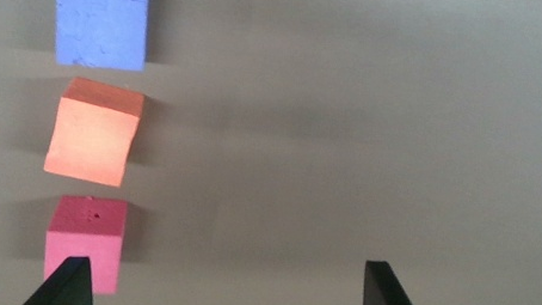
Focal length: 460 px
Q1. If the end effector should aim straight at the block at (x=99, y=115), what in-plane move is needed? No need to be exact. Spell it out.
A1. eleven centimetres left; four centimetres up

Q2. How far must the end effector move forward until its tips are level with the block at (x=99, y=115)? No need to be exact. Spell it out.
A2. nineteen centimetres

